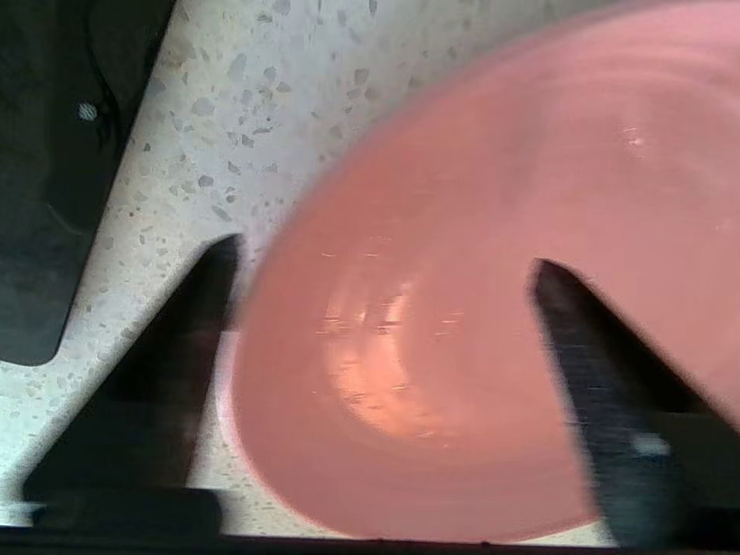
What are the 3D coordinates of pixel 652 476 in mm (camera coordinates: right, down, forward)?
(44, 31, 79)

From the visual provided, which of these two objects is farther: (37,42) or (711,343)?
(711,343)

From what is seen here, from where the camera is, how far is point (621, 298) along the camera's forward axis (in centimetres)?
17.6

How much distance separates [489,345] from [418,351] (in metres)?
0.026

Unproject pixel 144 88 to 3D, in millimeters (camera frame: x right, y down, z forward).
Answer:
(-52, -43, 112)

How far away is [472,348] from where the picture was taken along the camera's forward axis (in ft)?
0.582

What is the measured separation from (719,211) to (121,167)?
0.585 feet

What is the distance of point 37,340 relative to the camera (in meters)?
0.147

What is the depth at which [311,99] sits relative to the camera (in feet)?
0.407

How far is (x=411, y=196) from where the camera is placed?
13.9 cm

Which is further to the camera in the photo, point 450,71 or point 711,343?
point 711,343

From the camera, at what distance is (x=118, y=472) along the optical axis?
65 millimetres

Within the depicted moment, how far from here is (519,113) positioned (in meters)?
0.131

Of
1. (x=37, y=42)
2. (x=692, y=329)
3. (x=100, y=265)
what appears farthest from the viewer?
(x=692, y=329)

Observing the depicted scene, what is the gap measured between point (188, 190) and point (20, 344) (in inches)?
2.91

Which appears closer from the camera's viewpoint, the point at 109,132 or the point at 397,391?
the point at 109,132

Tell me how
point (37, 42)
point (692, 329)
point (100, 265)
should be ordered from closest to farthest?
1. point (37, 42)
2. point (100, 265)
3. point (692, 329)

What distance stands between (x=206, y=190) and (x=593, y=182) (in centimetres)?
11.0

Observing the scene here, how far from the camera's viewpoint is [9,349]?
14.7cm

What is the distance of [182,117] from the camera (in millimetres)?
120

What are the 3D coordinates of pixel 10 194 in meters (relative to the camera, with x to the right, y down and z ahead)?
(-0.090, -0.021, 0.120)

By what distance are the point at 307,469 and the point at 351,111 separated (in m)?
0.120
